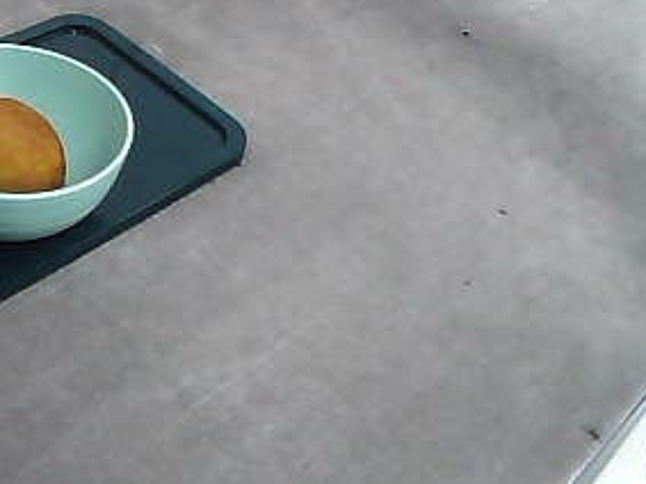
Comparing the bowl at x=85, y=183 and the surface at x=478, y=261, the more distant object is the surface at x=478, y=261.
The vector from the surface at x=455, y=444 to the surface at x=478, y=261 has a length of 5 inches.
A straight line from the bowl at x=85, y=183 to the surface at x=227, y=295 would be 4 inches long.
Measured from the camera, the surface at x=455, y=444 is 20 inches away.
